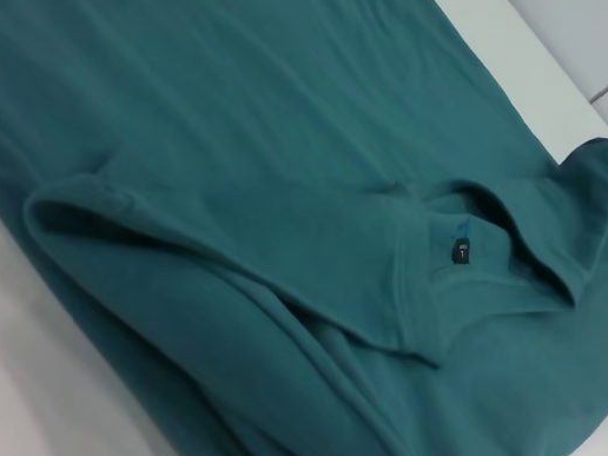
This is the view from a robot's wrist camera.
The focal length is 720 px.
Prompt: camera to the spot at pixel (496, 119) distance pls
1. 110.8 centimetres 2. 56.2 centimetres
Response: 2

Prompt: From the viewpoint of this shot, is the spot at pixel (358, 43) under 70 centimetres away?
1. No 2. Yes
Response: 2

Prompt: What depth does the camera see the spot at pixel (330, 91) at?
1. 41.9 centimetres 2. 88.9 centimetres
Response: 1

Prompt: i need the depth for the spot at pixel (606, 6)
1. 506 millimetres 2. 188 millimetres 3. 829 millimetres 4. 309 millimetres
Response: 3

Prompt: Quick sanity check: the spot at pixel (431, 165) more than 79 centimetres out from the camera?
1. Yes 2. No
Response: 2

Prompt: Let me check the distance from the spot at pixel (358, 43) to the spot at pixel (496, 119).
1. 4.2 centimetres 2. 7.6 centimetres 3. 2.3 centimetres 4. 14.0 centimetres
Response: 4

